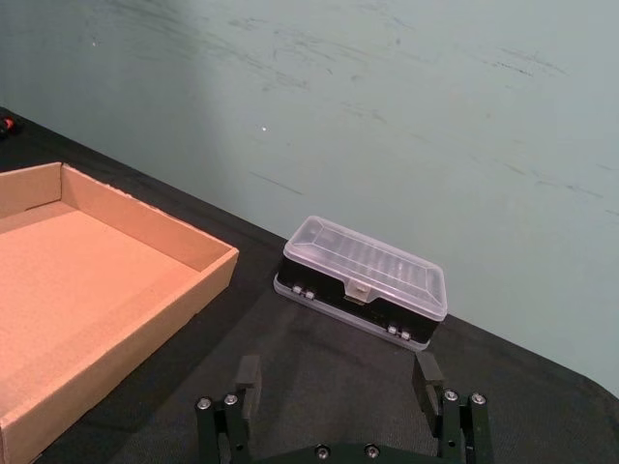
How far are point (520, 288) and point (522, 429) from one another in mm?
386

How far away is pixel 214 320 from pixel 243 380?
16.6 cm

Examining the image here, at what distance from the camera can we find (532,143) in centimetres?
55.9

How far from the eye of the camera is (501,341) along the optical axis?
1.340 feet

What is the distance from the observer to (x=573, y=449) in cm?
30.4

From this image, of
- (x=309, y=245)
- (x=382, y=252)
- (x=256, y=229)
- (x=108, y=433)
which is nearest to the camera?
(x=108, y=433)

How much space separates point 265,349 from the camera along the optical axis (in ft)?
0.952

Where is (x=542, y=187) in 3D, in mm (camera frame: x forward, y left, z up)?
(574, -354, 70)

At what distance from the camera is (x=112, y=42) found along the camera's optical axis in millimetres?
743

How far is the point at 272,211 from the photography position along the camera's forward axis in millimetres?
753

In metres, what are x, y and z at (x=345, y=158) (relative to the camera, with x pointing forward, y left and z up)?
(0.665, -0.065, 0.131)

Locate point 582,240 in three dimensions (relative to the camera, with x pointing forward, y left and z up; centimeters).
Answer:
(57.9, -42.0, -1.1)

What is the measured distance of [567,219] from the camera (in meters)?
0.577

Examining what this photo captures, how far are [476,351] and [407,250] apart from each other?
0.318 meters

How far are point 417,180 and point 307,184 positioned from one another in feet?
0.649

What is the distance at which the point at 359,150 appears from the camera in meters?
0.652

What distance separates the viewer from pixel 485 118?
569 millimetres

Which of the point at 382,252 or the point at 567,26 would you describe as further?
the point at 567,26

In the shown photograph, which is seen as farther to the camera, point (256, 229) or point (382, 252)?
point (256, 229)

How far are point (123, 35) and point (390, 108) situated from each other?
536 mm

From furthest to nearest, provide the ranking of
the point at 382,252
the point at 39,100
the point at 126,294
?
the point at 39,100, the point at 382,252, the point at 126,294

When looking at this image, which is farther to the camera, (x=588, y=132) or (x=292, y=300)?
(x=588, y=132)

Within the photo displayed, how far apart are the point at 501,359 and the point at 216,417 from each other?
1.124ft
